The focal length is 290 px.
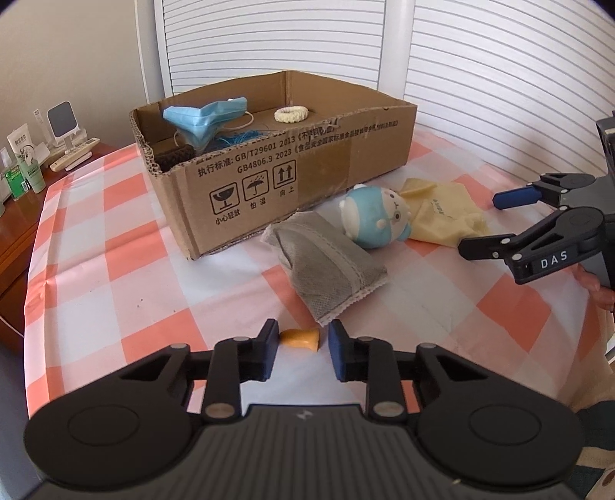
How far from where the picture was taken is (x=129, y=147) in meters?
0.359

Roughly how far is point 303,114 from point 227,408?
0.373 meters

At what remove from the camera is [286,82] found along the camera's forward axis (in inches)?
15.69

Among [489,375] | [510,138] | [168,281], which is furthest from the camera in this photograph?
[510,138]

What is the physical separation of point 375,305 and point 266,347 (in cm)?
9.4

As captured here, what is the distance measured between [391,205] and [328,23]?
1.644 ft

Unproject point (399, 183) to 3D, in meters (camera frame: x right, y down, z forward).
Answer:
(0.100, -0.079, 0.280)

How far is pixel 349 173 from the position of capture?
0.812 feet

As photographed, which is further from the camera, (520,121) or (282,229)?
(520,121)

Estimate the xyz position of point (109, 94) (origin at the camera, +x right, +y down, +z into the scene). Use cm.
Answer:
(-62.1, -52.5, 64.5)

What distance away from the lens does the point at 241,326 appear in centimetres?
17.2

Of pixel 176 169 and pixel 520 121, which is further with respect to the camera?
pixel 520 121

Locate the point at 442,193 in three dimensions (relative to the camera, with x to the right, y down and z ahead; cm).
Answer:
(14.4, -6.7, 26.6)

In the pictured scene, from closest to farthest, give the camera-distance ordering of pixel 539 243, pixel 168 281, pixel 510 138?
1. pixel 539 243
2. pixel 168 281
3. pixel 510 138

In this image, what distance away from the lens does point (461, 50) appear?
0.322m

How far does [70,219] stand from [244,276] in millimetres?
236

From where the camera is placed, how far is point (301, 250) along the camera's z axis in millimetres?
180

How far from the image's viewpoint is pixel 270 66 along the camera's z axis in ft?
1.868

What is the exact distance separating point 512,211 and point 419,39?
33.4cm

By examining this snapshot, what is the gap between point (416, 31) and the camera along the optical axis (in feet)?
1.115

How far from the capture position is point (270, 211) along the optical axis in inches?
8.64

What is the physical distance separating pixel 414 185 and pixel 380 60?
0.322m

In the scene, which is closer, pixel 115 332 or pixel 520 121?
pixel 115 332
